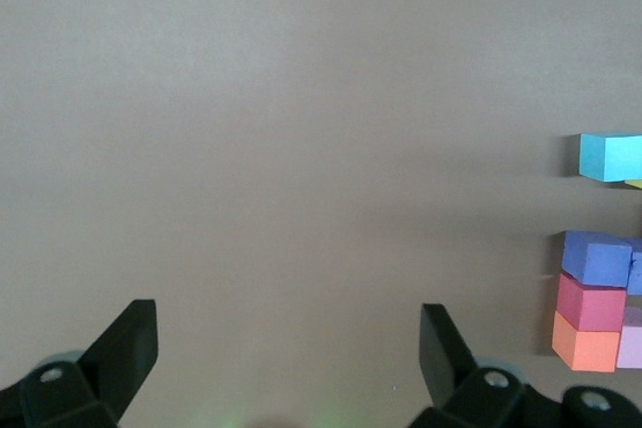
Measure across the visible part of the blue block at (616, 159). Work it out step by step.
Actual size ≈ 6.3 cm
Edges: (616, 133), (616, 181)
Size in the image = 181 - 133 = 48 px
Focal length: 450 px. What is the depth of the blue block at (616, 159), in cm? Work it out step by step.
Depth = focal length · actual size / size in the image = 450 · 6.3 / 48 = 59.1 cm
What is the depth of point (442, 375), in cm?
12.5
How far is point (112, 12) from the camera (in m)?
0.625
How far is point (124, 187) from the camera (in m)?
0.661
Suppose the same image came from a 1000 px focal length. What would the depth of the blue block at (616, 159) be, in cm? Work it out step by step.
Depth = focal length · actual size / size in the image = 1000 · 6.3 / 48 = 131.2 cm
